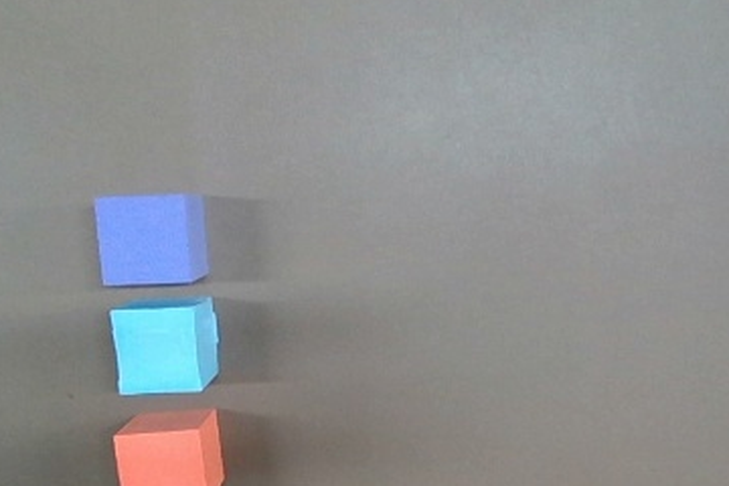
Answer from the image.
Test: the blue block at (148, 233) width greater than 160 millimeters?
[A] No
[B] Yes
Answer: [A]
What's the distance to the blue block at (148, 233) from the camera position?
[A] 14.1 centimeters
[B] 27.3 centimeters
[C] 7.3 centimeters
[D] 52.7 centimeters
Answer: [D]
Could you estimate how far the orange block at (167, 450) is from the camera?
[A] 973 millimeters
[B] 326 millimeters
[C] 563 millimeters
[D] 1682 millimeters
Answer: [C]
